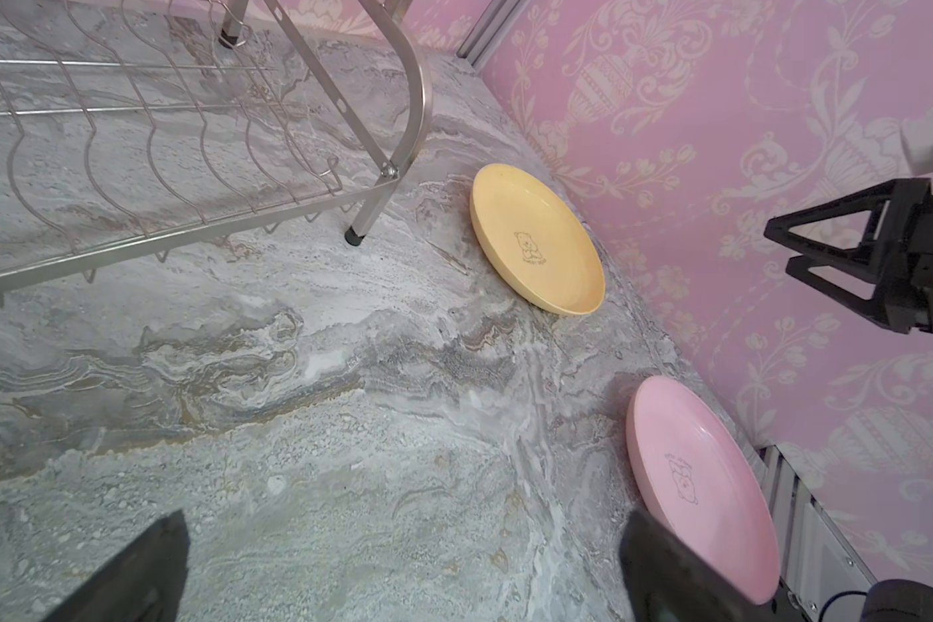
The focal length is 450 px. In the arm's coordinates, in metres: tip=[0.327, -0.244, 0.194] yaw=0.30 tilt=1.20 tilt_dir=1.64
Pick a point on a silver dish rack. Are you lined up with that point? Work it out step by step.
Silver dish rack: pixel (203, 129)
Spot straight below the gripper: (206, 610)
Gap right in the picture ≈ -0.082 m
Gap up in the picture ≈ 0.304 m
Picture right, in the arm's axes = (cos(yaw), sin(yaw)) = (cos(0.30), sin(0.30)) = (0.955, 0.296)
Picture up, in the arm's axes = (-sin(yaw), cos(yaw)) = (-0.296, 0.955)
Move = gap right × picture right + gap up × picture up = -0.082 × (0.955, 0.296) + 0.304 × (-0.296, 0.955) = (-0.168, 0.266) m
Target = tip + move = (0.327, -0.244) + (-0.168, 0.266) = (0.159, 0.022) m
Length of the move = √((-0.168)² + 0.266²) = 0.315 m
Lined up (within 0.02 m)? 0.315 ≥ 0.02, so no
